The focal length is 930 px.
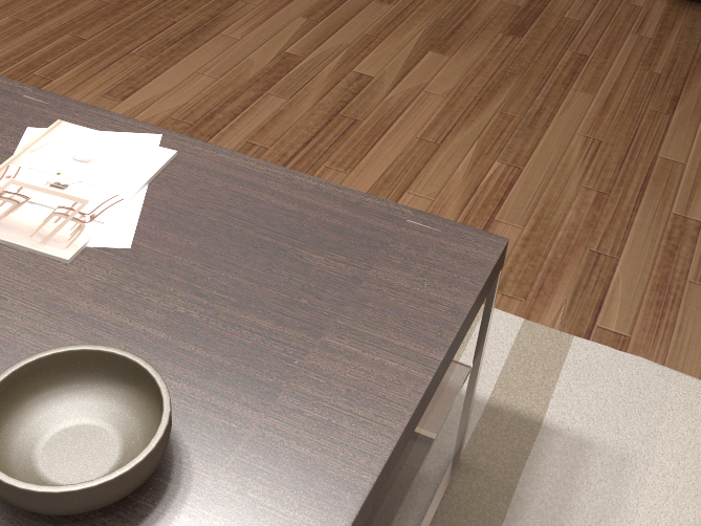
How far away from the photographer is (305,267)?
1407 millimetres

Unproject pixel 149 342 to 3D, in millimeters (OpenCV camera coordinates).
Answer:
(-272, 107, 1262)

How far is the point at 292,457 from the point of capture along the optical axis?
1.13 meters

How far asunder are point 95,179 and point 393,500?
0.71m

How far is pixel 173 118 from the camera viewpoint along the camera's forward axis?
279 centimetres

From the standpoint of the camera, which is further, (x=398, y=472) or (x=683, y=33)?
(x=683, y=33)

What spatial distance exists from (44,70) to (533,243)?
5.42 ft

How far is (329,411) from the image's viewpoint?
3.90 feet

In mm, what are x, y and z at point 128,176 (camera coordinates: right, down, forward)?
(-370, -144, 1549)

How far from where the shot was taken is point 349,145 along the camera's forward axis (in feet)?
9.00

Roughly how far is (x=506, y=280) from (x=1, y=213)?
4.16ft

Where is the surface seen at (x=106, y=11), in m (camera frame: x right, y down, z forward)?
(-0.88, -0.91, 3.34)

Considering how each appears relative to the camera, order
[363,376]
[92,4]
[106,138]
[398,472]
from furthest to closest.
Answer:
[92,4] > [106,138] > [398,472] > [363,376]

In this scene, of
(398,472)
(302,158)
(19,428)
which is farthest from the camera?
(302,158)

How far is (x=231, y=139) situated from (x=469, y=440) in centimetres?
125

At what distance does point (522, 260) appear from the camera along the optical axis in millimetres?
2372

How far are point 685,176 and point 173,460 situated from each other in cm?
208

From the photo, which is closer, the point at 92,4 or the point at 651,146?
the point at 651,146

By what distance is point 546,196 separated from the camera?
2.61m

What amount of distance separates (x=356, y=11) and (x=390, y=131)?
0.87 metres

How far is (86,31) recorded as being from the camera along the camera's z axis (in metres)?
3.20

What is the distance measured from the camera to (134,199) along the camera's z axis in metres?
1.51

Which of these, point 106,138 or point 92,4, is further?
point 92,4
